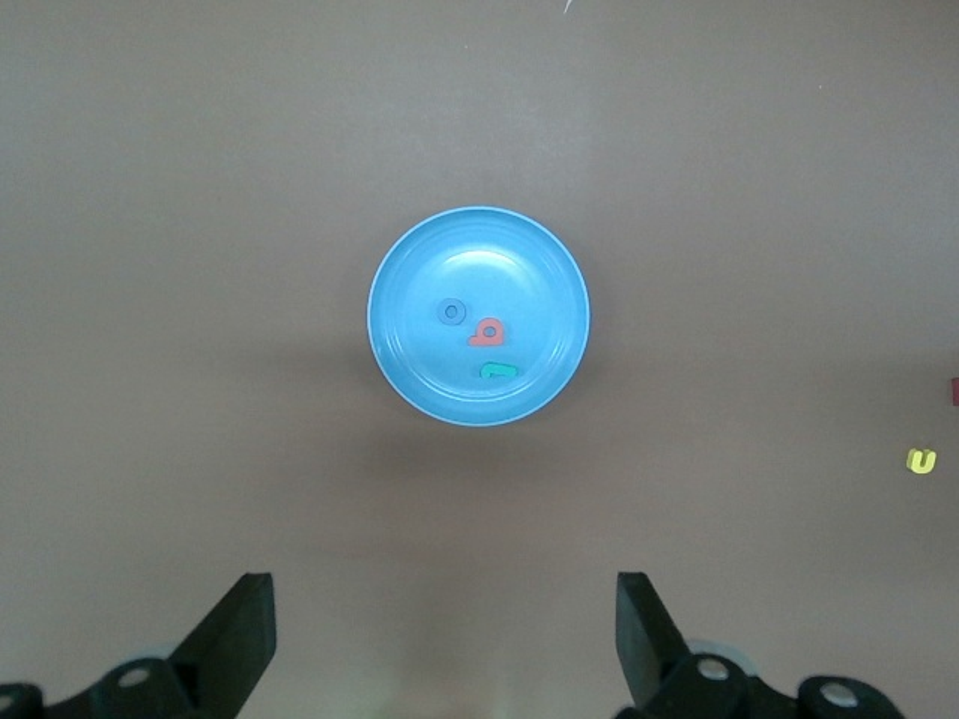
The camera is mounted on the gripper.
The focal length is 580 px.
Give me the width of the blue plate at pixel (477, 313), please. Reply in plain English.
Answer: The blue plate at pixel (477, 313): about 19.6 cm.
